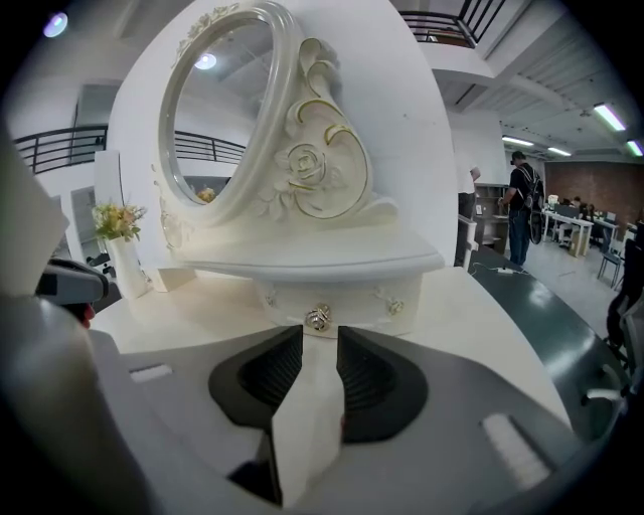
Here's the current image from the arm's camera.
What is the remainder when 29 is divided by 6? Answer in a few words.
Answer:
The remainder is 5
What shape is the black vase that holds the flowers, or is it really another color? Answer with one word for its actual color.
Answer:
White
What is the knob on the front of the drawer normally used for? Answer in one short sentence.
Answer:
It is used to pull the drawer open.
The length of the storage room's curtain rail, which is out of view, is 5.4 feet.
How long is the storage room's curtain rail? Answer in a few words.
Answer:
5.4 feet
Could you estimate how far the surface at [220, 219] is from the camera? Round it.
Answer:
approx. 29 cm
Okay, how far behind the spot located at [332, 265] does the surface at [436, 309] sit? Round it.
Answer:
approx. 3 cm
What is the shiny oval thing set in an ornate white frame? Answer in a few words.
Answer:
A mirror
